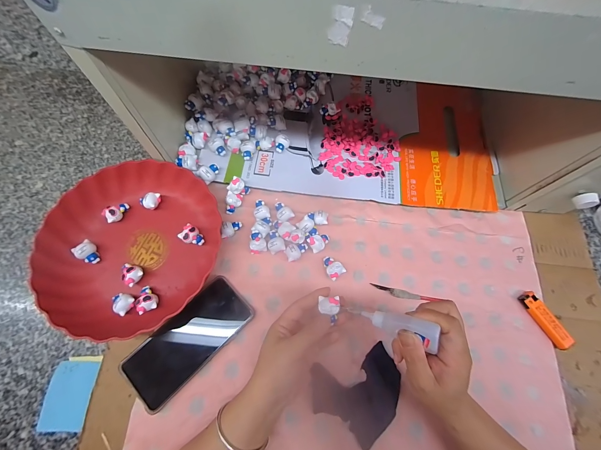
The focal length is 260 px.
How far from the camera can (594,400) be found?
0.34m

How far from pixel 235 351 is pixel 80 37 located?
1.194 ft

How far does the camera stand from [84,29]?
0.678 ft

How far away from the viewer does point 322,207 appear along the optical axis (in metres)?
0.41

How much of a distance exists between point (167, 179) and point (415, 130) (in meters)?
0.44

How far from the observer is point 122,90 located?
276 mm

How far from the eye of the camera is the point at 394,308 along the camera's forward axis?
1.206 feet

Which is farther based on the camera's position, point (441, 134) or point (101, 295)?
point (441, 134)

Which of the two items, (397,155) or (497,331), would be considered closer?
(497,331)

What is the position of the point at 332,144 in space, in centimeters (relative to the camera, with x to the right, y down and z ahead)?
(5.7, -14.3, 45.2)

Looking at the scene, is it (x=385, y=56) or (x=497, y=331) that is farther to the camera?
(x=497, y=331)

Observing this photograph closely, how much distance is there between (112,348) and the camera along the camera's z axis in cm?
33.9

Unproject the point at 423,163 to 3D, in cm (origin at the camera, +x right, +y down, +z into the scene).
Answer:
(21.7, -10.8, 45.0)

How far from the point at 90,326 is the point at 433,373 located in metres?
0.39

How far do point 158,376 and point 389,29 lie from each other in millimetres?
434

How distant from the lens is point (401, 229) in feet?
1.37

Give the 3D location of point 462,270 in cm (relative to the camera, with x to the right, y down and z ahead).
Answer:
(25.2, 7.1, 39.7)

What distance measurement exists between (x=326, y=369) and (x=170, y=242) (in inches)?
11.34

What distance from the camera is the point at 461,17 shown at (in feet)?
0.60

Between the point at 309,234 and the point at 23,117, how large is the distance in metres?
0.55

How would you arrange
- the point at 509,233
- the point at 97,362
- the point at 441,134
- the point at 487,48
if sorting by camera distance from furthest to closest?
the point at 441,134
the point at 509,233
the point at 97,362
the point at 487,48

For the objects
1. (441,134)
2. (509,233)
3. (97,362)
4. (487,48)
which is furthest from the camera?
(441,134)

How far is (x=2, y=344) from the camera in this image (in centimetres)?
33.6
